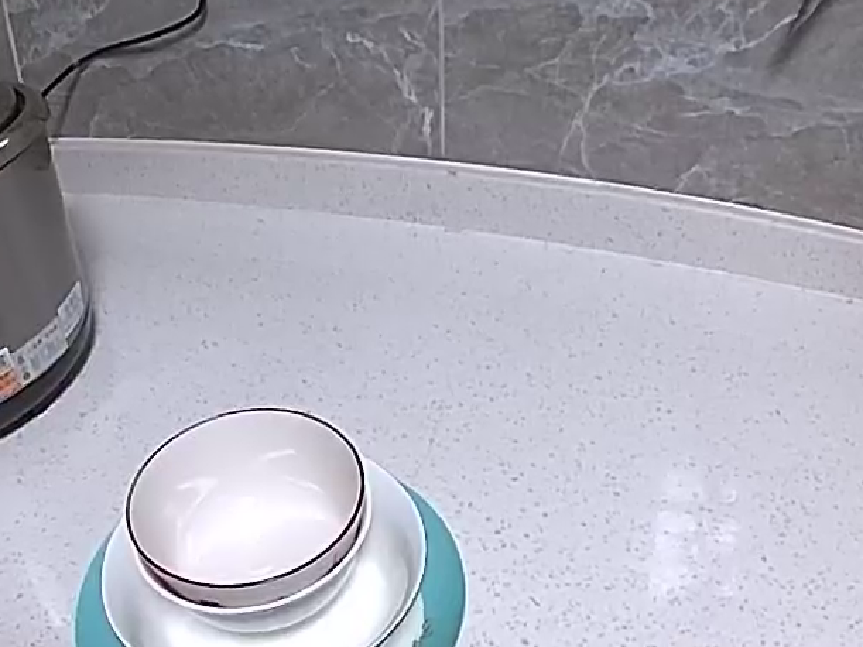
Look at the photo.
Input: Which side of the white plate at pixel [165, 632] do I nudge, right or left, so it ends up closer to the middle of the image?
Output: left
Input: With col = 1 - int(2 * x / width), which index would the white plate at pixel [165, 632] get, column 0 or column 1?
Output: column 1
